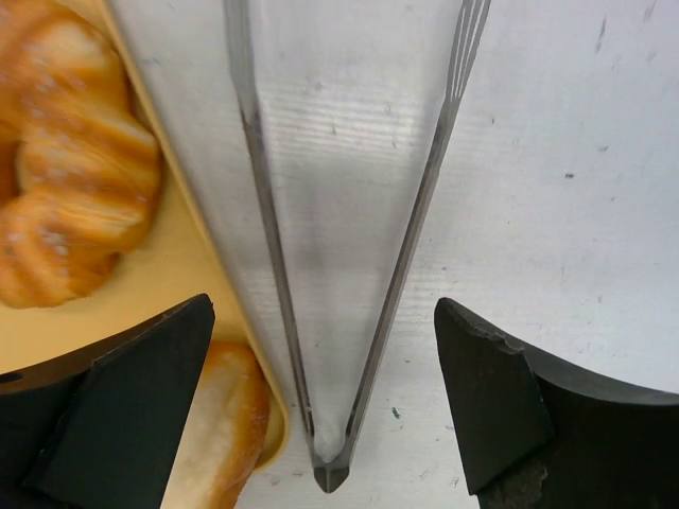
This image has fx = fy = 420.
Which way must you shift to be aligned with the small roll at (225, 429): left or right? left
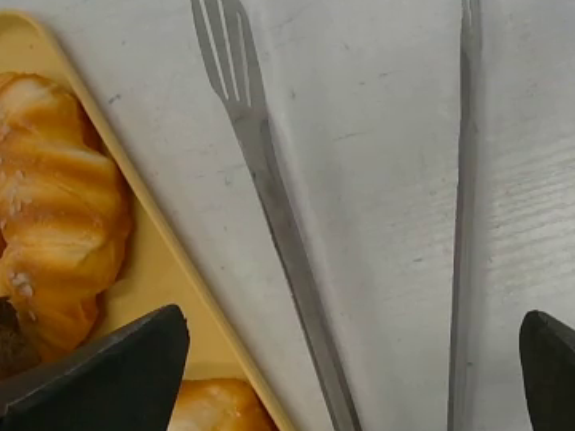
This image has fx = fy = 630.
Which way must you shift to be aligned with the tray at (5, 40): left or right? left
